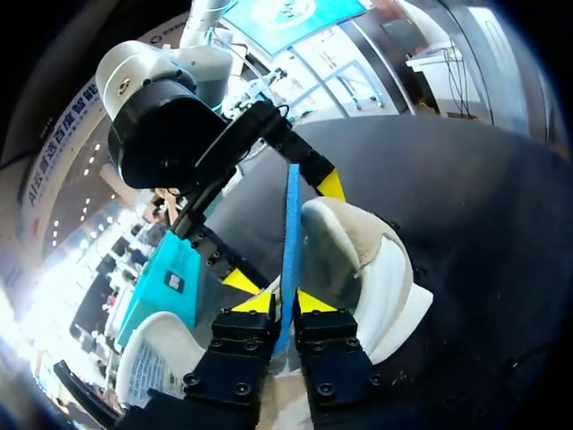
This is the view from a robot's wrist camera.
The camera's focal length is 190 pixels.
- Distance, the surface at (x=335, y=184) to the surface at (x=238, y=264), in mm? No need to be exact. Say it as you would aloud.
- ninety-eight millimetres
- Distance, the surface at (x=417, y=125) to the surface at (x=169, y=244), in mm? No need to be exact. Say it as you would aloud.
- six hundred seventy-nine millimetres
- Distance, the surface at (x=162, y=171) to the surface at (x=226, y=331), in mm? No need to be exact. Say it as you would aloud.
- ninety-seven millimetres
- Which lies at the greater depth: the surface at (x=238, y=264) or the surface at (x=226, y=331)?
- the surface at (x=238, y=264)
